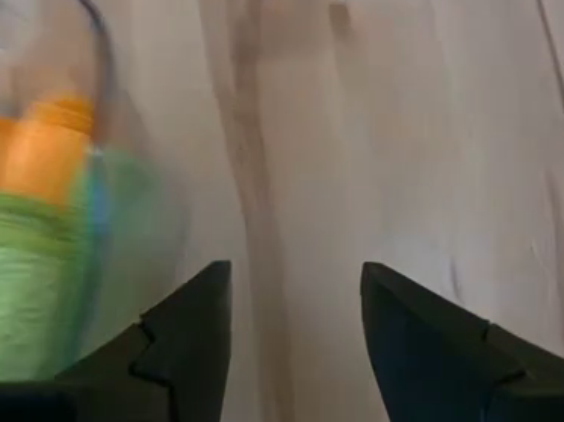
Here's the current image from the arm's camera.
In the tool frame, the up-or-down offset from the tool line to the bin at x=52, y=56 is 3.9 centimeters up.
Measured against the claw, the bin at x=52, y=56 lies left.
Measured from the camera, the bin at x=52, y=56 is 22.2 centimeters away.
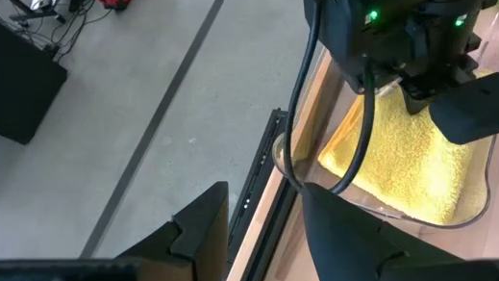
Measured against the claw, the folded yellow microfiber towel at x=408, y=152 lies right.
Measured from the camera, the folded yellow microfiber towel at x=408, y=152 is 32.9 centimeters away.
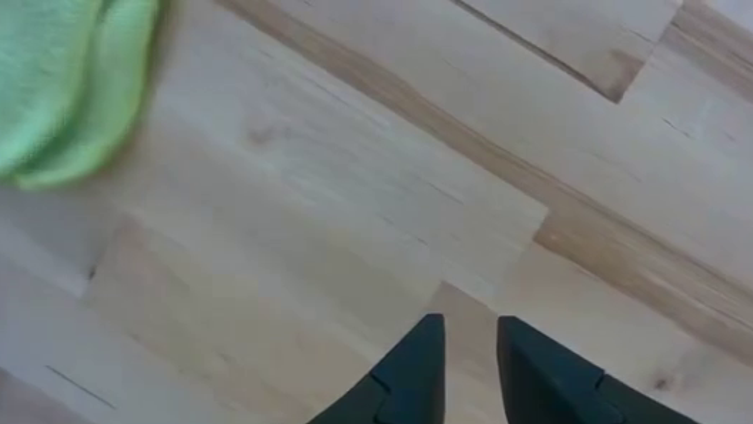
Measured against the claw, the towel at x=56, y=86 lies left.
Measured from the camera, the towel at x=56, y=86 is 17.7 centimeters away.
